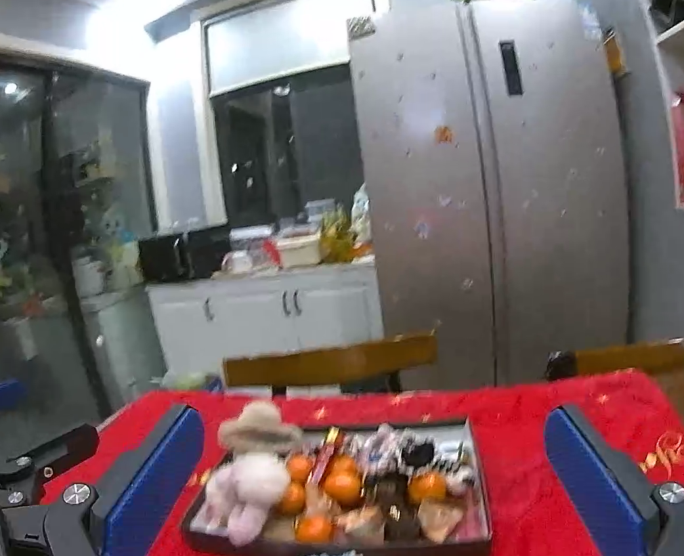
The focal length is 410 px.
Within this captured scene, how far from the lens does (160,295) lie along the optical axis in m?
2.054

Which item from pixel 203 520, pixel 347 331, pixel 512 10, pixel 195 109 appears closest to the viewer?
pixel 203 520

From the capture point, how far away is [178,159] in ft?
7.478

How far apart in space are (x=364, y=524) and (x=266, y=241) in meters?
1.858

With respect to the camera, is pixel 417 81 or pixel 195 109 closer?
pixel 417 81

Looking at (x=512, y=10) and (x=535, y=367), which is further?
(x=535, y=367)

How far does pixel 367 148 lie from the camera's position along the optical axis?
1.266 m

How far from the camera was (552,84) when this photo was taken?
3.501 ft

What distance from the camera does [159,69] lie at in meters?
2.180

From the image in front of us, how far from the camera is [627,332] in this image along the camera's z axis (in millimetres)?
1201

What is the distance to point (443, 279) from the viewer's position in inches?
51.18

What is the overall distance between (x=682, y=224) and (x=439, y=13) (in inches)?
39.59

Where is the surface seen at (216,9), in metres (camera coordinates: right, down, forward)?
(-0.808, -1.661, 2.024)

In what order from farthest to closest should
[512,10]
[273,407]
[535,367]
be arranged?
[535,367]
[512,10]
[273,407]

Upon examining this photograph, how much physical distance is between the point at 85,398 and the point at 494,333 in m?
1.920

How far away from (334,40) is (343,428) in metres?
2.096

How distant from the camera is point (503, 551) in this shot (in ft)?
0.950

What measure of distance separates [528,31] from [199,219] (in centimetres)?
199.2

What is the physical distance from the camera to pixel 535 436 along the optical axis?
1.479 ft

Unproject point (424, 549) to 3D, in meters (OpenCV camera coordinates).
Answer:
(0.067, 0.235, 0.287)

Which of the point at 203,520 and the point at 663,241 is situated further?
the point at 663,241

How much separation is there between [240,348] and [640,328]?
1.797 meters

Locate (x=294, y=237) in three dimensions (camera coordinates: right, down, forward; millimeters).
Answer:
(-232, -194, 1951)
